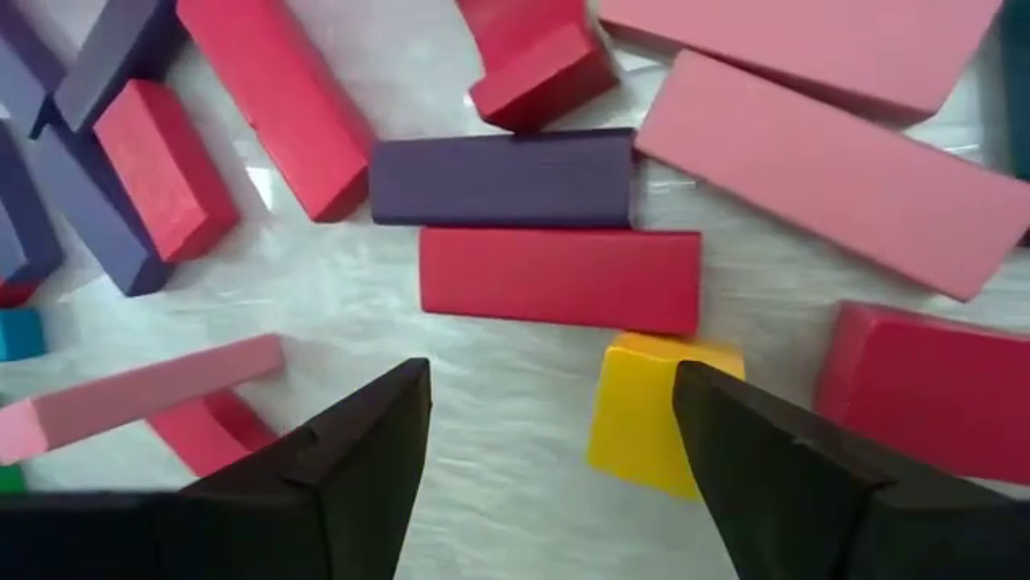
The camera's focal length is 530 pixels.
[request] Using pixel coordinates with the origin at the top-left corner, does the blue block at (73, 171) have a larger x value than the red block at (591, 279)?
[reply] no
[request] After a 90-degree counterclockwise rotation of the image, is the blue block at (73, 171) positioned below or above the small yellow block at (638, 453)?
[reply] below
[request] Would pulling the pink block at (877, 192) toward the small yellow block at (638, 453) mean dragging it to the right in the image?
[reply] no
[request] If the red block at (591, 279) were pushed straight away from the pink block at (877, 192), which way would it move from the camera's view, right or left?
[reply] left
